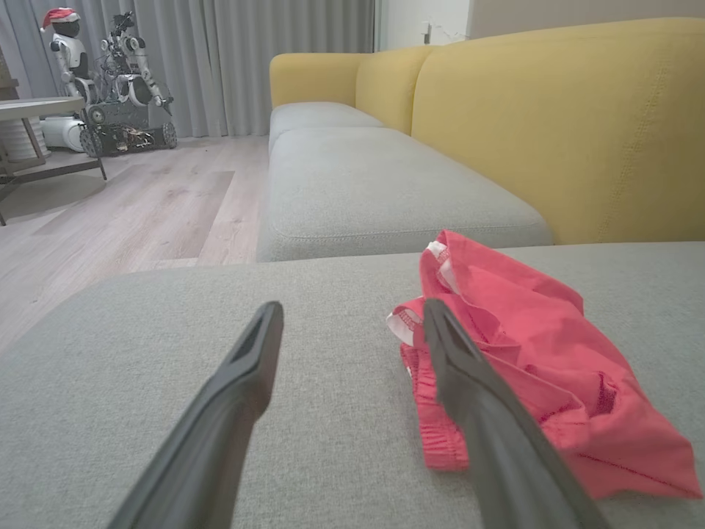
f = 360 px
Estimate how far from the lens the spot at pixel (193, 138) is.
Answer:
Somewhere near 131.5 inches.
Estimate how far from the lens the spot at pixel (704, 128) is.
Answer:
Somewhere near 22.1 inches.
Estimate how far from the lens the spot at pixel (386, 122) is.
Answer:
Somewhere near 74.3 inches.
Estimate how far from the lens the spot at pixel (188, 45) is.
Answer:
Somewhere near 121.4 inches.
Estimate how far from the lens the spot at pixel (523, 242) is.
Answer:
Somewhere near 26.3 inches.
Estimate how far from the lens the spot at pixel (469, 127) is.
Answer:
Somewhere near 42.3 inches.
